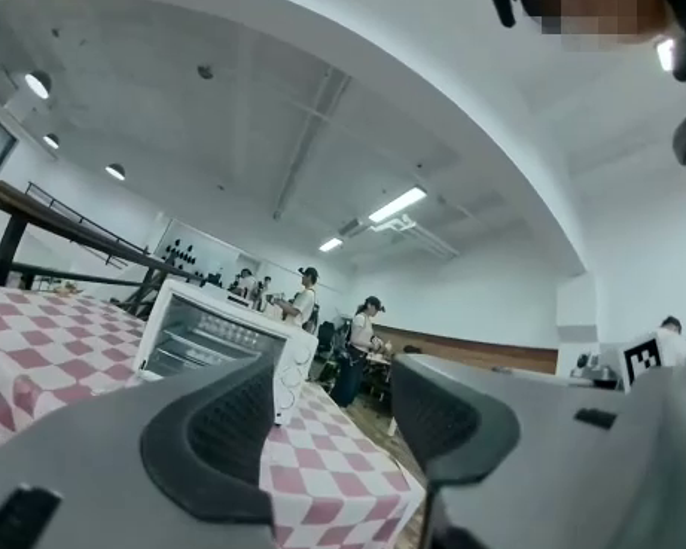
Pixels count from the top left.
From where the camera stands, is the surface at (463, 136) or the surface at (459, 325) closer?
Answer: The surface at (463, 136).
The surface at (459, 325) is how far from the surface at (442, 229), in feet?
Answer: About 5.6 ft.
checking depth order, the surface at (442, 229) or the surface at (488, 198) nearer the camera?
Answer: The surface at (488, 198).
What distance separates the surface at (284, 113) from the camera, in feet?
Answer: About 9.1 ft.
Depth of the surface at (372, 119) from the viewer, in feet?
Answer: About 7.8 ft.
